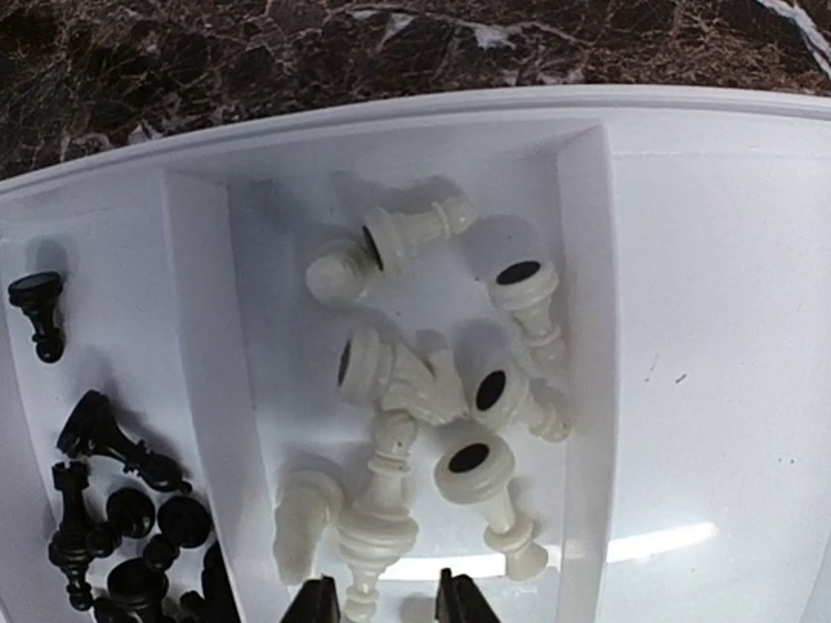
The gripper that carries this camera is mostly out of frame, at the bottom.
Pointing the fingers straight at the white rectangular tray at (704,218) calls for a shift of 7.8 centimetres right and 6.5 centimetres up.
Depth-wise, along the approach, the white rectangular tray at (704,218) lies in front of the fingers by 4.9 centimetres.
